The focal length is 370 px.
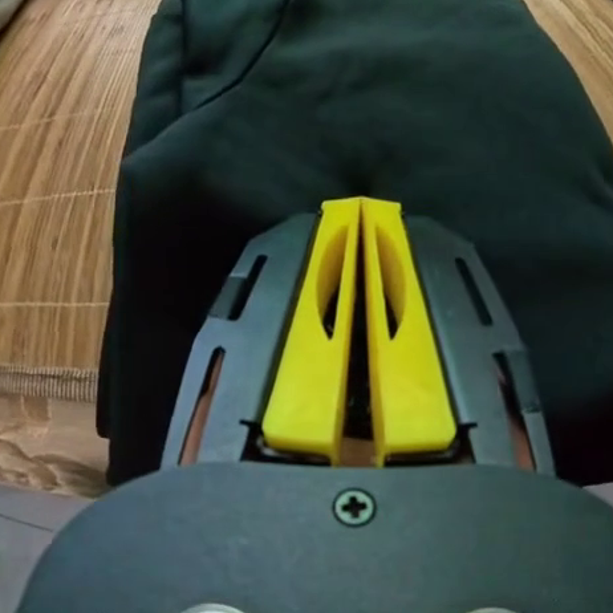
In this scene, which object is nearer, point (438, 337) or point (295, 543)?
point (295, 543)

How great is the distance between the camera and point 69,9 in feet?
0.911

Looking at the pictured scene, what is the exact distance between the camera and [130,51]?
0.251 m

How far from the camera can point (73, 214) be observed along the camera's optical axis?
208mm

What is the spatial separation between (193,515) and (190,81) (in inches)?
8.81

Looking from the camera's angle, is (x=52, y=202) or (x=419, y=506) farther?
(x=52, y=202)

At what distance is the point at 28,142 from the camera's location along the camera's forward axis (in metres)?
0.226

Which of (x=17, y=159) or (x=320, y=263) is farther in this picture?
(x=17, y=159)

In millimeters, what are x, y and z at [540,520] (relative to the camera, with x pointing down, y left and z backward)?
(36, -34, -48)

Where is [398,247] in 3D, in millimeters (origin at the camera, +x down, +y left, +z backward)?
(-16, -26, -101)

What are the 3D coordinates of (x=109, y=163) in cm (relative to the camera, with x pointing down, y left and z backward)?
(-8.6, 13.3, -21.8)

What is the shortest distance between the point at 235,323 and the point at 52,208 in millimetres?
203

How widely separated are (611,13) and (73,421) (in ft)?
2.372

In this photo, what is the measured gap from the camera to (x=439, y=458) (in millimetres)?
67

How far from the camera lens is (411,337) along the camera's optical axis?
8.1 cm

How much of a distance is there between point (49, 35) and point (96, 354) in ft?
1.104

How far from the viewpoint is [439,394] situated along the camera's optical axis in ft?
0.235

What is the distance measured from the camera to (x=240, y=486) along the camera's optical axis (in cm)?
5.8

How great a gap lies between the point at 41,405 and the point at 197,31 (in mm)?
255

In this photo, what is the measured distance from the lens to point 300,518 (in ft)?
0.177

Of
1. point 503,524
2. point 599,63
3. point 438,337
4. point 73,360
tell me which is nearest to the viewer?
point 503,524

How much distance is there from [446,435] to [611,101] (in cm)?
37.3

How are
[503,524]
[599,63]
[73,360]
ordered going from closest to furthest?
1. [503,524]
2. [73,360]
3. [599,63]
